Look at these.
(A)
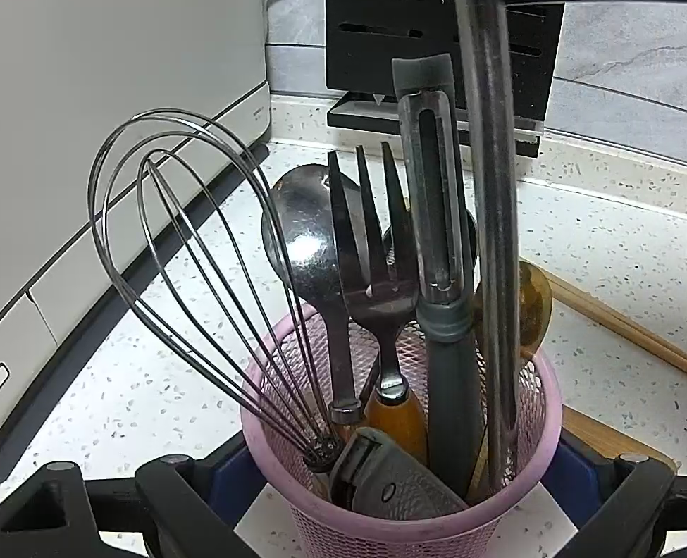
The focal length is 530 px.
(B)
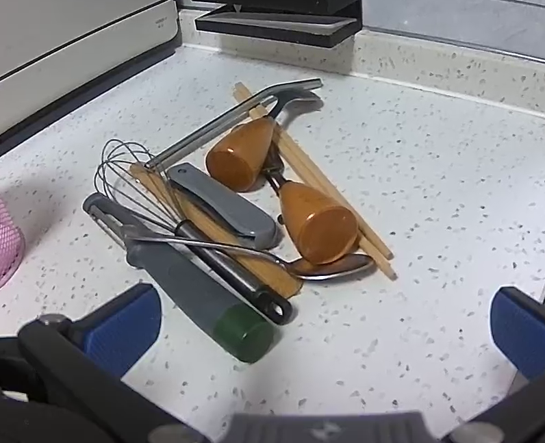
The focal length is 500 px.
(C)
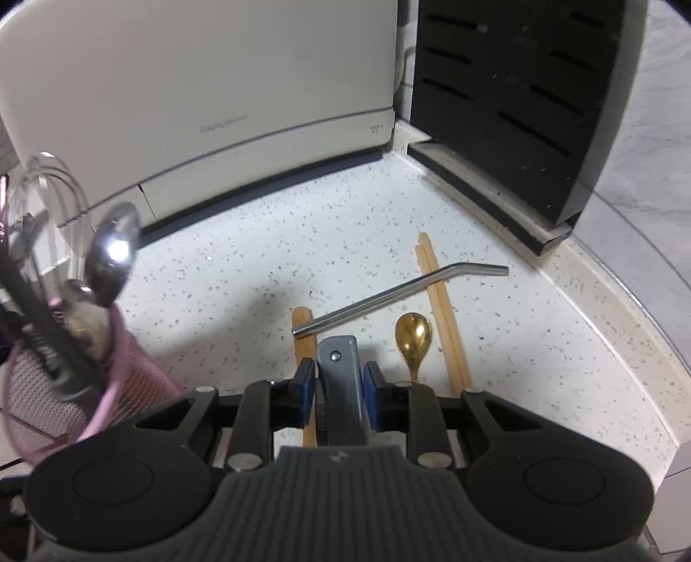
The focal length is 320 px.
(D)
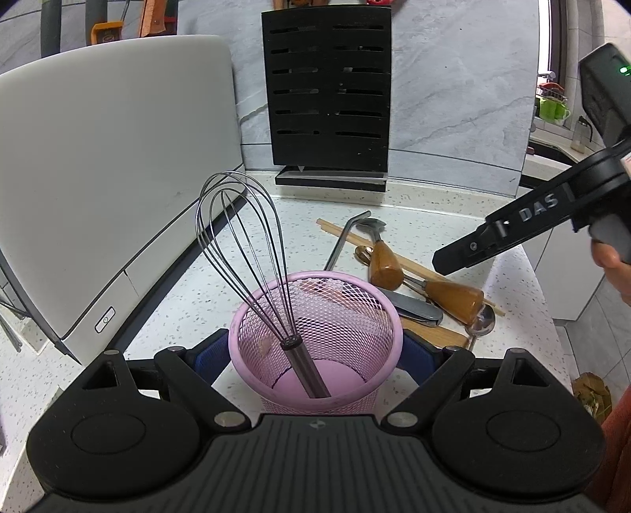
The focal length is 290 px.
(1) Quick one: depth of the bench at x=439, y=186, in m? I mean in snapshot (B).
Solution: roughly 0.324 m
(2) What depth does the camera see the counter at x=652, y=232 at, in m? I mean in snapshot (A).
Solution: roughly 0.298 m
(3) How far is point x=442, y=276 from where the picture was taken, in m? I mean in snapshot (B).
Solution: roughly 0.265 m
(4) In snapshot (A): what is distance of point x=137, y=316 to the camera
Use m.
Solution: roughly 0.227 m
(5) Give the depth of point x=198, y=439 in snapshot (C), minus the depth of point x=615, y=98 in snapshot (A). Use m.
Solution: -0.211 m
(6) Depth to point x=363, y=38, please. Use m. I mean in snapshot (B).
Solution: roughly 0.434 m
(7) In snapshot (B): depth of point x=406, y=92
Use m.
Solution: roughly 0.425 m
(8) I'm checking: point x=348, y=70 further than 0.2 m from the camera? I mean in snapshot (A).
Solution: yes
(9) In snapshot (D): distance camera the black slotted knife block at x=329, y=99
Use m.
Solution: roughly 0.332 m
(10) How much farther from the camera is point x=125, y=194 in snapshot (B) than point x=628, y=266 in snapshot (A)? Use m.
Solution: 0.089 m
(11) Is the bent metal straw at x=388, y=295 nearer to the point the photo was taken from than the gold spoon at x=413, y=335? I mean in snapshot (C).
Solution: no
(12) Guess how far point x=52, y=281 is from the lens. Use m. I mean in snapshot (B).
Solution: roughly 0.300 m
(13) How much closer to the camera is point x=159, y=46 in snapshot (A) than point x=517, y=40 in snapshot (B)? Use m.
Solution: 0.090 m
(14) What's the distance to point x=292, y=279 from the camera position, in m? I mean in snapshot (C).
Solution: roughly 0.251 m
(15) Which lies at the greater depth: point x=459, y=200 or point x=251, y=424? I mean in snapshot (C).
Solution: point x=459, y=200
